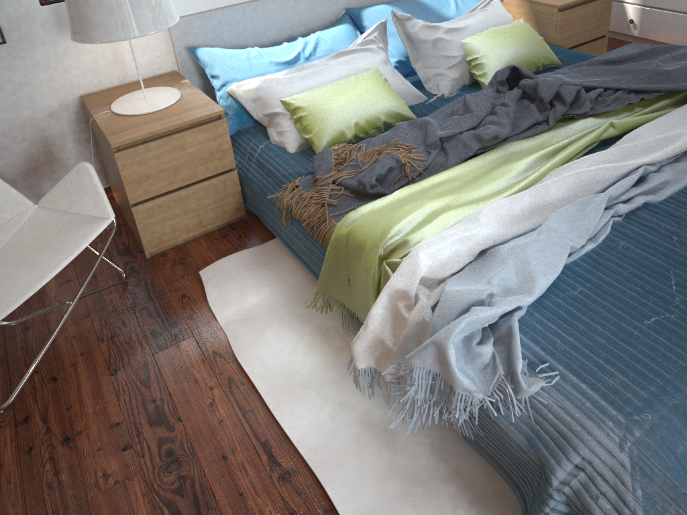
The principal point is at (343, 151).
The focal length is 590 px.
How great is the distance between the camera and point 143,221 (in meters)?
2.22

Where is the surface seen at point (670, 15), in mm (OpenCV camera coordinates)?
(2011, -838, 3599)

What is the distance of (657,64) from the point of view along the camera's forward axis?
2374 millimetres

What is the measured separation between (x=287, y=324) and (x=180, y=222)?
686mm

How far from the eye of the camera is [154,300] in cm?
208

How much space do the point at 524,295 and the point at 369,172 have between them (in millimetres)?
710

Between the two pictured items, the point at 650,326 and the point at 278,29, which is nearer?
the point at 650,326

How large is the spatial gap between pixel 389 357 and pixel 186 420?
2.01 ft

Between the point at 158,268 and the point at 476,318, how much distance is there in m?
1.38

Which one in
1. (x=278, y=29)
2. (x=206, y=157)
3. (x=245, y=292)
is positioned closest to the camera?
(x=245, y=292)

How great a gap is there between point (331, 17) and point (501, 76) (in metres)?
1.07

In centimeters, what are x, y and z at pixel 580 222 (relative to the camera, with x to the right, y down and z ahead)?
(67, 20, 165)

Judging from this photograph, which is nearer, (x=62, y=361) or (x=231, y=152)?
(x=62, y=361)

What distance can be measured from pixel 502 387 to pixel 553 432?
13cm

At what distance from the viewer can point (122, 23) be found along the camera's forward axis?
6.74 ft

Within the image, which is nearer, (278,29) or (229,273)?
(229,273)

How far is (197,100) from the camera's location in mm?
2338

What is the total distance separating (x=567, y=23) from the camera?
311 cm

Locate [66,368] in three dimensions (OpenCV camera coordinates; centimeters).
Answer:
(-87, 68, 184)

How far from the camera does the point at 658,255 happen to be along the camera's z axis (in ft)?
5.19

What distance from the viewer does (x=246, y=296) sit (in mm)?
2019

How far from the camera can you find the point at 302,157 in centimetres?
228

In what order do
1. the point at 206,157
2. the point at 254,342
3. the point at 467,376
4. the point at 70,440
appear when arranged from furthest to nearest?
the point at 206,157 → the point at 254,342 → the point at 70,440 → the point at 467,376
